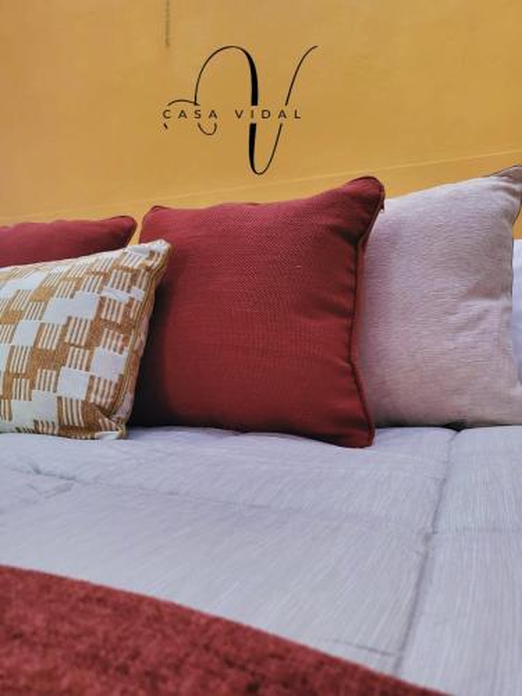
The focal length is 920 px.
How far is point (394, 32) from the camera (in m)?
2.437
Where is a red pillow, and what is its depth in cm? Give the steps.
Location: (262, 316)
Edge pixels: (215, 425), (326, 191)
Apparent span = sqrt((326 - 215)**2 + (425 - 191)**2) = 259 px
Physical span ~ 48.0 cm
Depth = focal length * physical span / apparent span = 920 * 48.0 / 259 = 170.5 cm
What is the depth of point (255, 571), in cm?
106.8
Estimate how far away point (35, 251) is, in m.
2.012
